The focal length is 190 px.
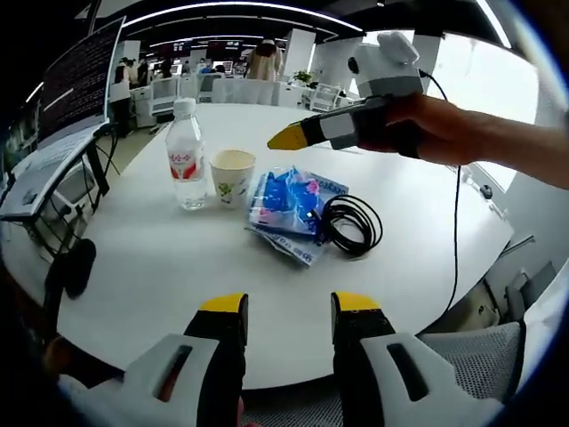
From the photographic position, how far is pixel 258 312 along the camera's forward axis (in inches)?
7.44

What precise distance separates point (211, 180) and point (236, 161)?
0.310 feet

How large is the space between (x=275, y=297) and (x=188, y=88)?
344.4 centimetres

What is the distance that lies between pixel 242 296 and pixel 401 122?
0.719ft

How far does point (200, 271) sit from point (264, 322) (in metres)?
0.101

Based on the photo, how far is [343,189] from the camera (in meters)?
0.364

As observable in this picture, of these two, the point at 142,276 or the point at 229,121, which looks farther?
the point at 229,121

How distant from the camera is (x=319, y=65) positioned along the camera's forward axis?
4.640m

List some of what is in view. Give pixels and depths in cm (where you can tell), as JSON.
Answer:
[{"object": "grey chair", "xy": [480, 347]}, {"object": "paper cup", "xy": [233, 174], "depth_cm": 25.4}, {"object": "round white table", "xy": [160, 267], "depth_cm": 19.8}, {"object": "coiled black cable", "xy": [351, 223]}, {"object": "water bottle", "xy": [184, 157]}, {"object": "blue packet", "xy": [288, 203], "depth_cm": 27.3}]

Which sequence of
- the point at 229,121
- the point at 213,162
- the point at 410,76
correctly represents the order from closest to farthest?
1. the point at 410,76
2. the point at 213,162
3. the point at 229,121

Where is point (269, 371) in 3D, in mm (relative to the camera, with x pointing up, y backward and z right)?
(-161, -140, -21)

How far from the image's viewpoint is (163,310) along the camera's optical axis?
6.24 inches

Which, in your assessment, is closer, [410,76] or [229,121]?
[410,76]

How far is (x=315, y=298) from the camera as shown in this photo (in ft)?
0.703

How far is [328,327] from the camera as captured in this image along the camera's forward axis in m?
0.187

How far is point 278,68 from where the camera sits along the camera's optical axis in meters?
2.240

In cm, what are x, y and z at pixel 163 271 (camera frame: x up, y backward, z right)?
(-7.7, -19.4, -16.4)

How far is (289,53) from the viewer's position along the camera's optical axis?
14.041ft
